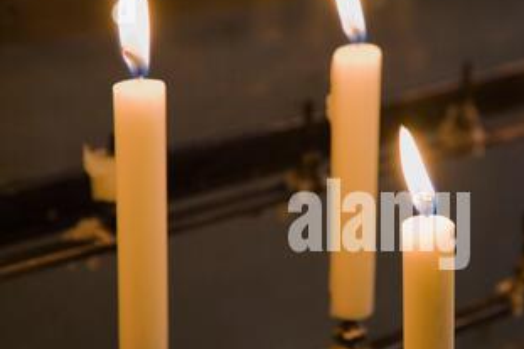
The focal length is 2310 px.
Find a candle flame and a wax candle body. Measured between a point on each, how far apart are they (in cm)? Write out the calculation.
Candle flame: at (417, 174), depth ≈ 92.5 cm
Wax candle body: at (140, 235), depth ≈ 95.6 cm
Gap across the image ≈ 11.6 cm
Depth gap = 95.6 − 92.5 = 3.1 cm
Total distance = √(gap across the image² + depth gap²) = √(11.6² + 3.1²) = 12.0 cm
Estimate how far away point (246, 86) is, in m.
1.400
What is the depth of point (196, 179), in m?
1.161
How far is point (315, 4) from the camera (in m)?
1.477
